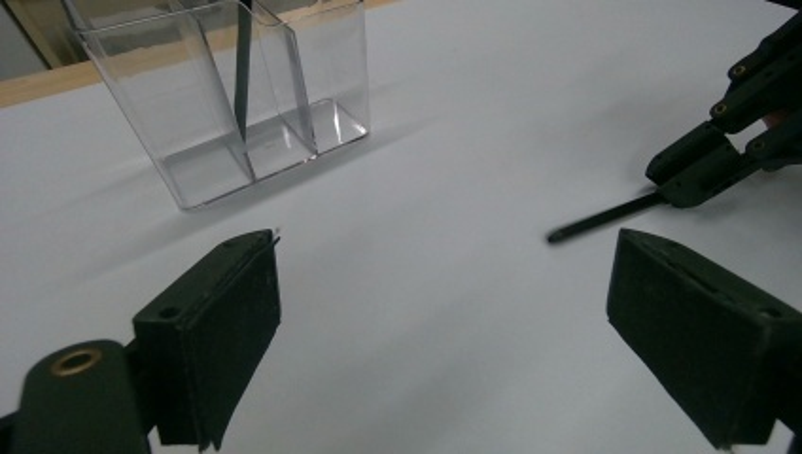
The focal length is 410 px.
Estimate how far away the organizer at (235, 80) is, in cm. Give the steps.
Real span ≈ 13.1 cm
Edge pixels: (118, 104), (367, 104)
Span in the image = 367 - 118 = 249 px
Depth = focal length * real span / span in the image = 410 * 13.1 / 249 = 21.6 cm
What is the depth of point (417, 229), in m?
0.22
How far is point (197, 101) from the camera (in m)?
0.20
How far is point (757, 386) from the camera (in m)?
0.06
